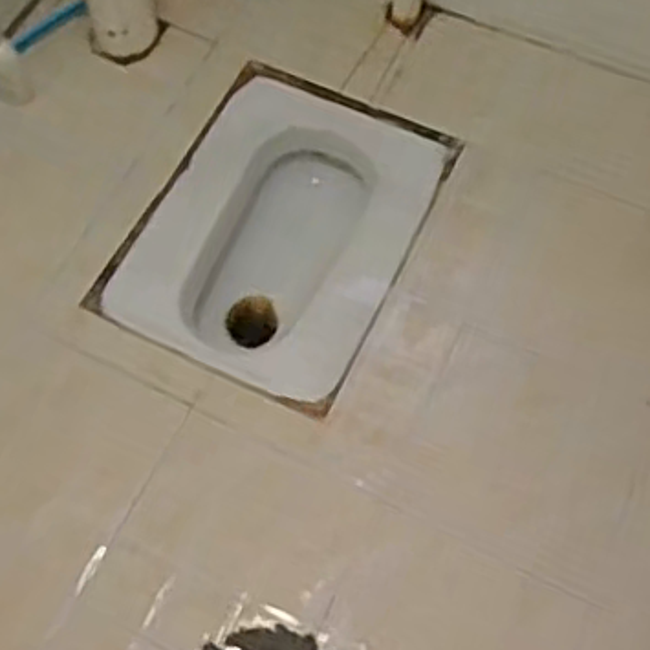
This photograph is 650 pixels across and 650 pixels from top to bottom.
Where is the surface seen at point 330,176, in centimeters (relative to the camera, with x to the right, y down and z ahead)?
(0.9, -26.5, 180.6)

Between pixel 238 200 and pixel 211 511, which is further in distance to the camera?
pixel 238 200

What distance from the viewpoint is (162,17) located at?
70.43 inches

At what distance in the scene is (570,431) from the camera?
156.4cm

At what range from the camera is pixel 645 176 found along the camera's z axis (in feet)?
5.383

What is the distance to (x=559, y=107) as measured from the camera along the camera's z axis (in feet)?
5.416

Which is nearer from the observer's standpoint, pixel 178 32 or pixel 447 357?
pixel 447 357

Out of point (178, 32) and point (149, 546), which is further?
point (178, 32)

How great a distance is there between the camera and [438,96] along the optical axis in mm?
1711

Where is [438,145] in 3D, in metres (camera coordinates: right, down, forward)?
(0.186, -0.295, 1.669)

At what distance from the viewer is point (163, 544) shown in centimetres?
144.3

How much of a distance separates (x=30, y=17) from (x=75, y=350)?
0.613m

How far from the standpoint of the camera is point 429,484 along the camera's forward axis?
1.441 metres

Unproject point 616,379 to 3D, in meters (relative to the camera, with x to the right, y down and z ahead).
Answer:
(0.446, 0.081, 1.606)

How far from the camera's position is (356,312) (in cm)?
164.1

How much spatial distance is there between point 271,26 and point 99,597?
100.8cm

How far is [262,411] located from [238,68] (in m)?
0.682

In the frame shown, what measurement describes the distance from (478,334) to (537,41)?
0.484m

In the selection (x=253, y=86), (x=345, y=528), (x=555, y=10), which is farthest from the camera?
(x=253, y=86)

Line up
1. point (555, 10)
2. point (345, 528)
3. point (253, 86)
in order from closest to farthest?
1. point (345, 528)
2. point (555, 10)
3. point (253, 86)

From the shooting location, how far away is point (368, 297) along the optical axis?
5.386 feet

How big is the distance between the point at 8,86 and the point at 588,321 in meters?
1.043

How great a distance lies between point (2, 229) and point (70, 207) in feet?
0.378
